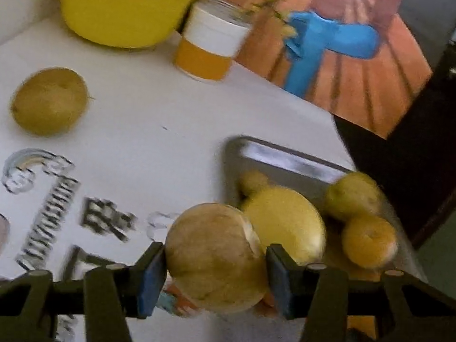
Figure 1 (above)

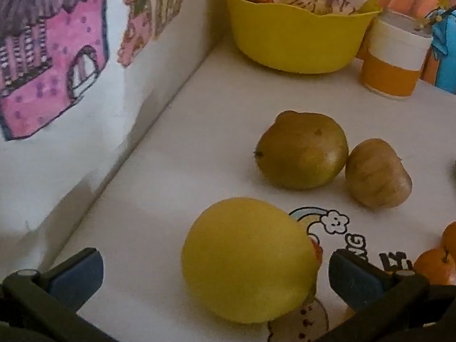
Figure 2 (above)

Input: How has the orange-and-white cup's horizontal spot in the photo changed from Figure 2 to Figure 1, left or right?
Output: left
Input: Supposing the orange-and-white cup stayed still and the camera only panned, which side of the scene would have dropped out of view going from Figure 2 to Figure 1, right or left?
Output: left
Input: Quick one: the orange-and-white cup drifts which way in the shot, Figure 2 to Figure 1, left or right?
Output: left
